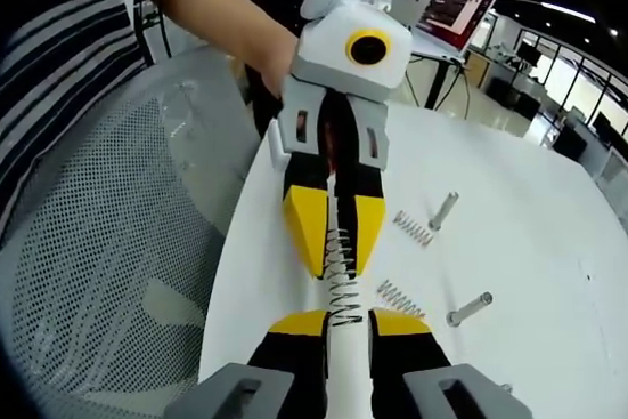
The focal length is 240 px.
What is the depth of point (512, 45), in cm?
353.0
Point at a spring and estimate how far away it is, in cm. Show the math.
Pixel: (421, 235)
Edge pixels: (397, 215), (430, 242)
Span in the image = sqrt((430 - 397)^2 + (242 - 215)^2) = 43 px
Real span: about 5.1 cm
Depth = focal length * real span / span in the image = 240 * 5.1 / 43 = 28.5 cm
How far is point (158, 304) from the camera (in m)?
0.162
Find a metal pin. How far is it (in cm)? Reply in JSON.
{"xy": [454, 317], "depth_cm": 19.7}
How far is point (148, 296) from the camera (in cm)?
15.6
